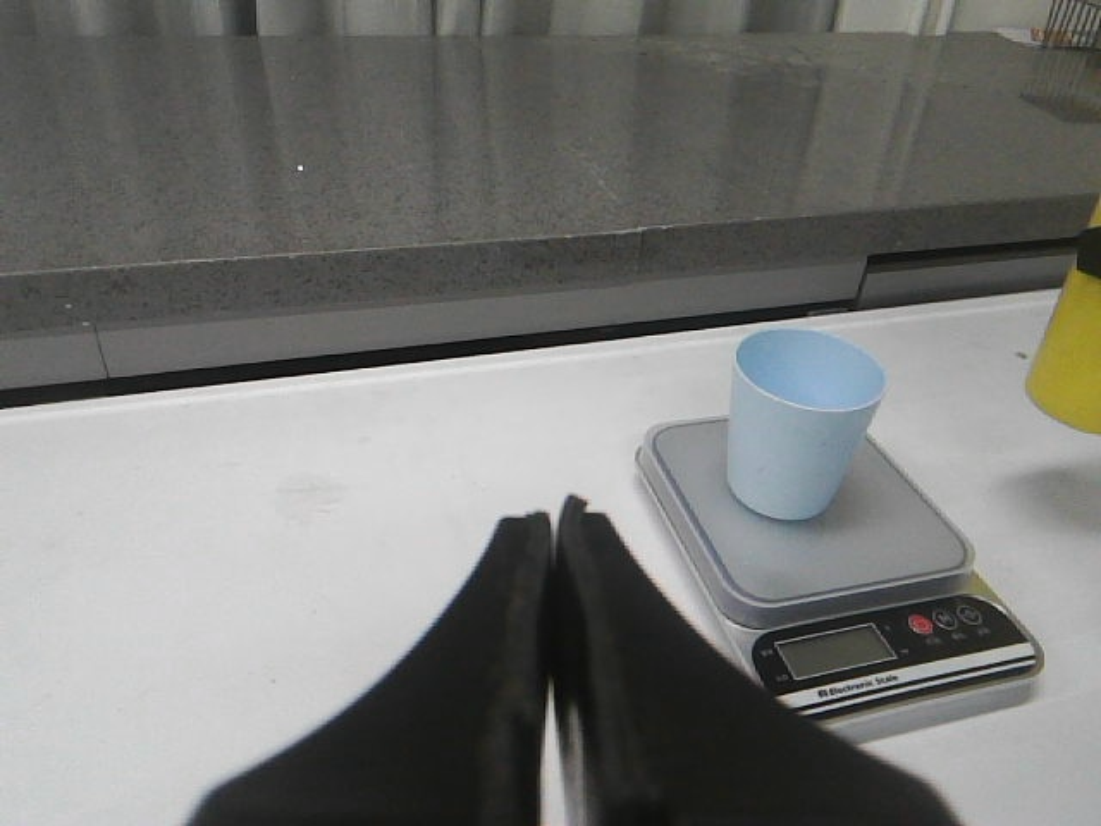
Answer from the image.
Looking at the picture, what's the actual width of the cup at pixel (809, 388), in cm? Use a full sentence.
The cup at pixel (809, 388) is roughly 7cm across.
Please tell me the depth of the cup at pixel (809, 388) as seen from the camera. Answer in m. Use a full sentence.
In this image, the depth of the cup at pixel (809, 388) is roughly 0.46m.
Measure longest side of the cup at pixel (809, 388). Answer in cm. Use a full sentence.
Measured end to end, the cup at pixel (809, 388) is approximately 10cm.
